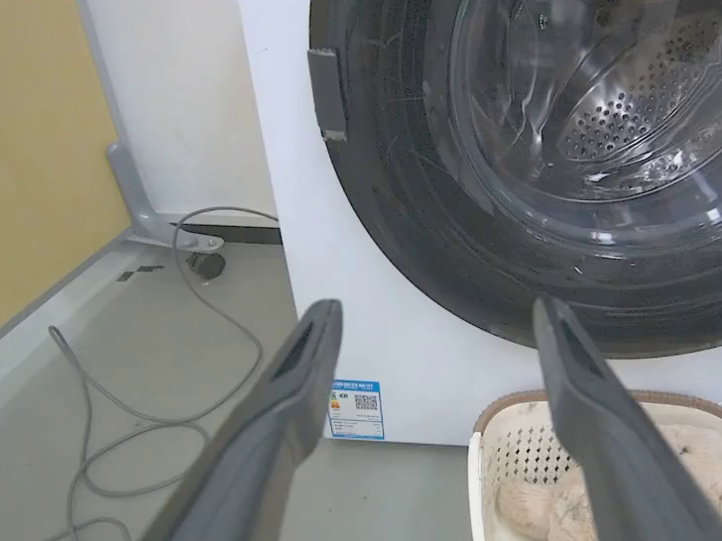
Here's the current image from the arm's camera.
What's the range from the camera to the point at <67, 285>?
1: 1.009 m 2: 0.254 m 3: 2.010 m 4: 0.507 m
1
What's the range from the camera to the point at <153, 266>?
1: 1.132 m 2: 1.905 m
1
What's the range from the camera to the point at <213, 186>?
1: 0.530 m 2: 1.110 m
2
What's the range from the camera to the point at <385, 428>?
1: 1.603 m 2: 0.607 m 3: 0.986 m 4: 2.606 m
2
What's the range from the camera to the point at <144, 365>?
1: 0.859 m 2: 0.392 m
1
